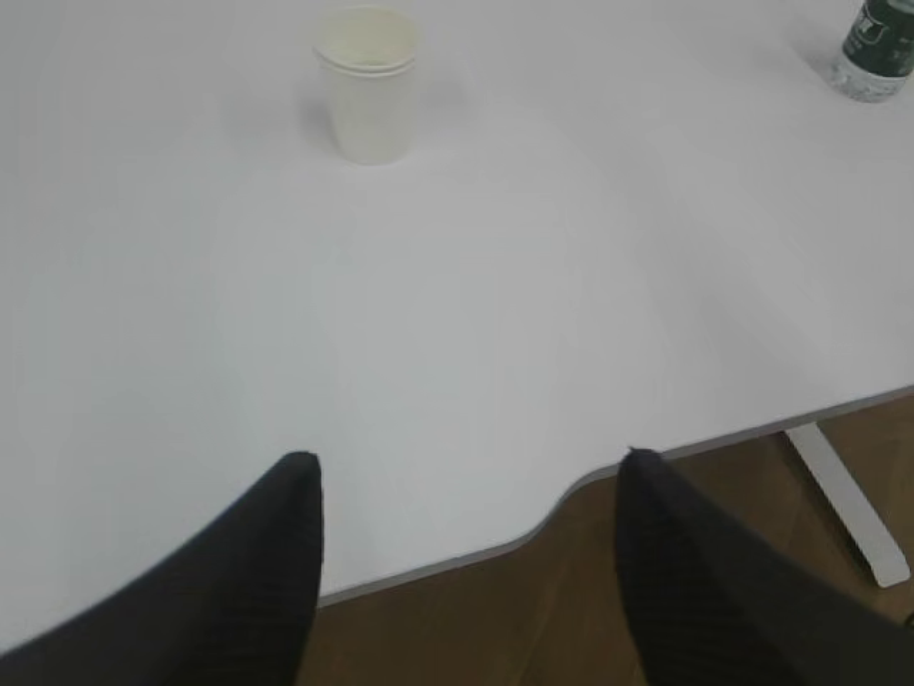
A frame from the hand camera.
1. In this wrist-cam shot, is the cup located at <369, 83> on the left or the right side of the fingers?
left
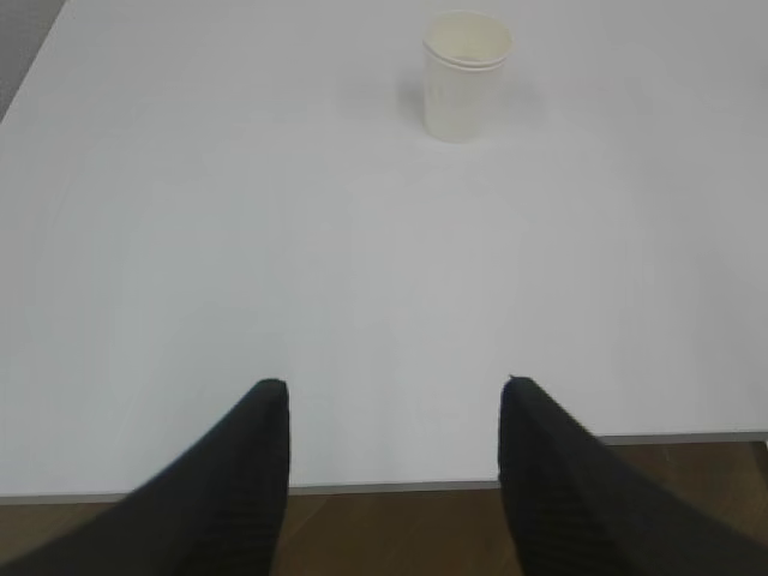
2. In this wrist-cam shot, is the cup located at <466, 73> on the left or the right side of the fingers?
right
